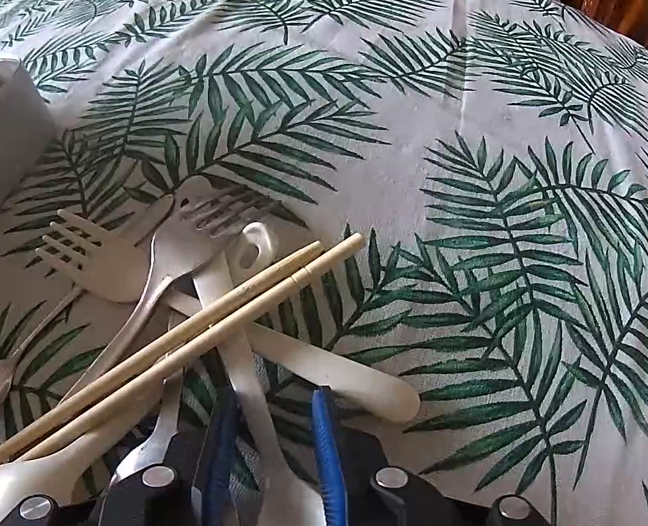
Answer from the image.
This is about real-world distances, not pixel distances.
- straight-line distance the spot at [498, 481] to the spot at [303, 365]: 3in.
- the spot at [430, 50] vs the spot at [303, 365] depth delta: 5in.
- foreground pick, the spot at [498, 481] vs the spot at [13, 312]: The spot at [498, 481].
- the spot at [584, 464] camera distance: 5in.
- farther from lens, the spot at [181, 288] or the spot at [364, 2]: The spot at [364, 2].
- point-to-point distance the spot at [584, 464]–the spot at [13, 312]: 9in.
